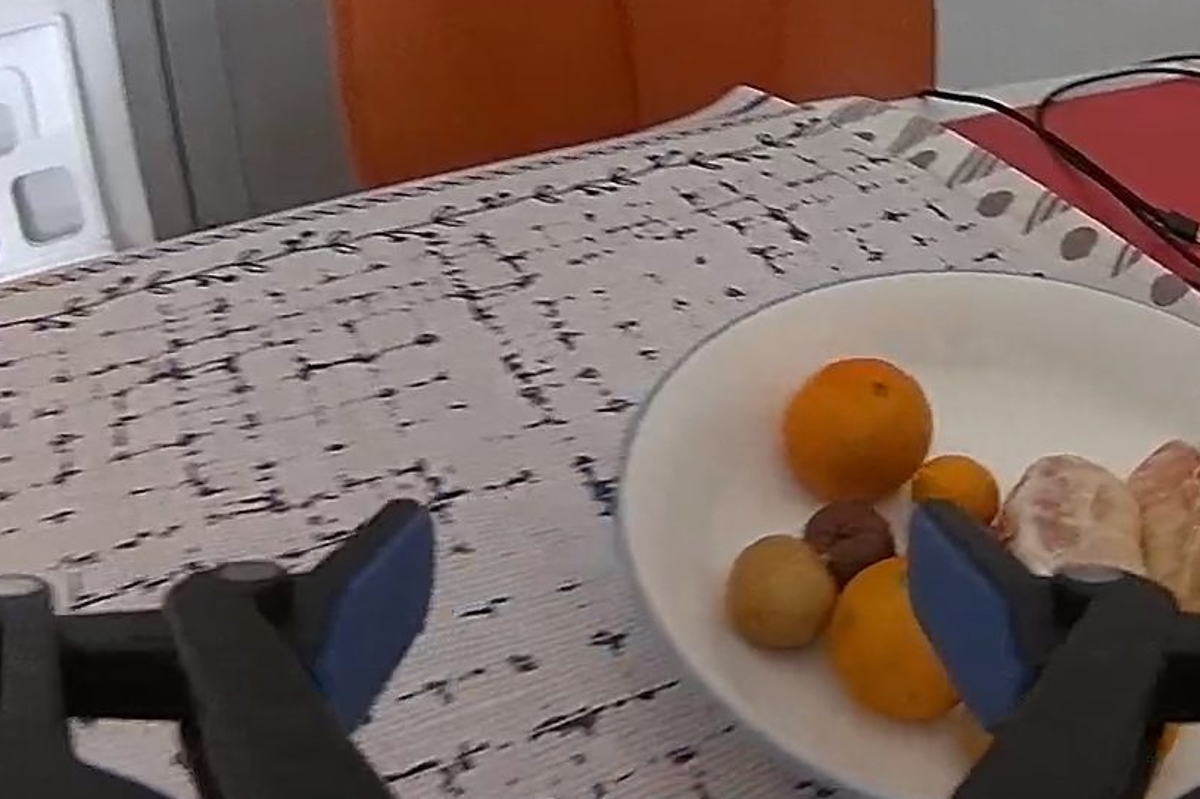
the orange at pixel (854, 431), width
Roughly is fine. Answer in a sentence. The real-world width of the orange at pixel (854, 431) is close to 40 millimeters.
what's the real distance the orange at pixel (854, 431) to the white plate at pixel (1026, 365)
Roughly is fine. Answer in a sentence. A string stretched from the orange at pixel (854, 431) to the white plate at pixel (1026, 365) would measure 81 millimeters.
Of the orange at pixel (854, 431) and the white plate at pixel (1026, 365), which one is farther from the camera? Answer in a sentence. Ranking the white plate at pixel (1026, 365) and the orange at pixel (854, 431) by depth, the farther comes out as the white plate.
